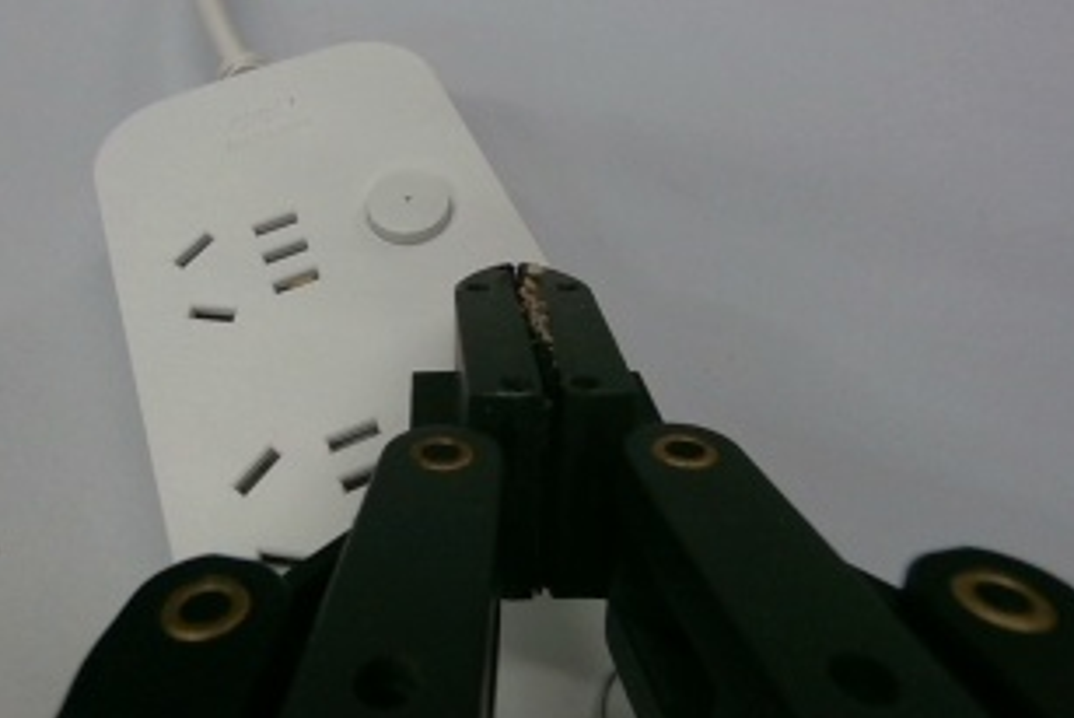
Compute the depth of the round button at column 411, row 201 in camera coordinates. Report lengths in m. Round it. Around 0.13 m
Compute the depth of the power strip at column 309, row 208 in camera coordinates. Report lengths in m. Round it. Around 0.13 m
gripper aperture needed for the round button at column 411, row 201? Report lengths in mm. Around 14 mm
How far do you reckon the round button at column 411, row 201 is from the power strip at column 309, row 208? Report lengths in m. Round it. Around 0.02 m
